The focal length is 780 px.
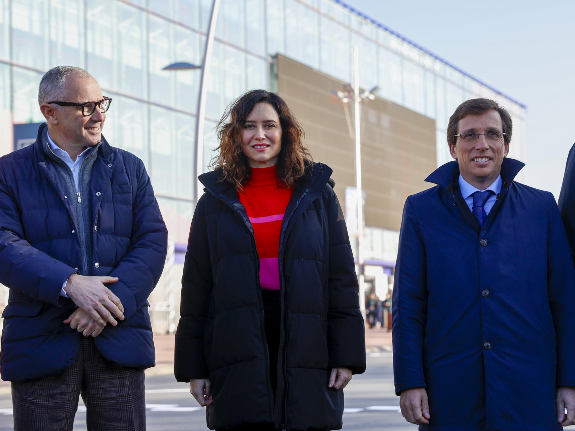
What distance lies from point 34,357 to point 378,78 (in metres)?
52.4

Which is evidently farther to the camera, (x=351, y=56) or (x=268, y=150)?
(x=351, y=56)

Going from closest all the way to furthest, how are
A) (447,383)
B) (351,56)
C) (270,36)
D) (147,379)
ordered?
(447,383)
(147,379)
(270,36)
(351,56)

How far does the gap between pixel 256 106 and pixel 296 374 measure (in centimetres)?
130

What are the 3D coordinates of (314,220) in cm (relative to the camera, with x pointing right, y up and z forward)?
(13, -2, 363)

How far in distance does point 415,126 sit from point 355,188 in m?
18.7

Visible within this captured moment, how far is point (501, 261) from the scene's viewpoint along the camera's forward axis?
3376 mm

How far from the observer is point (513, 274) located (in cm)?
336

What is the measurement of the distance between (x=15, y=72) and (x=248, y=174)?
25.6m

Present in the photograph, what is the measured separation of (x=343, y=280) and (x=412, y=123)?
5647cm

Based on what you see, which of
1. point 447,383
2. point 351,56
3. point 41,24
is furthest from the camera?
point 351,56

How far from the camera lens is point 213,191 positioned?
12.2 ft

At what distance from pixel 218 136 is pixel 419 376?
5.15ft

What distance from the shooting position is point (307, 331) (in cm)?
346

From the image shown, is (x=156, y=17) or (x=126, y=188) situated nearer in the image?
(x=126, y=188)

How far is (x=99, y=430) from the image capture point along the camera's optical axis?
338 centimetres

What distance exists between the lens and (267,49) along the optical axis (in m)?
43.0

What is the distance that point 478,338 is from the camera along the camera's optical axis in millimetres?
3343

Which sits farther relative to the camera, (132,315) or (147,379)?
(147,379)

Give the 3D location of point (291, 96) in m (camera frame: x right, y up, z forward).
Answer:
(0.25, 6.80, 44.70)

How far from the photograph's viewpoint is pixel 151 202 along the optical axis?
3.70m

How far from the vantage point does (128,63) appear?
1284 inches

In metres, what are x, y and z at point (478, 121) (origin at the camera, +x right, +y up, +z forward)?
(0.88, 0.43, 3.61)
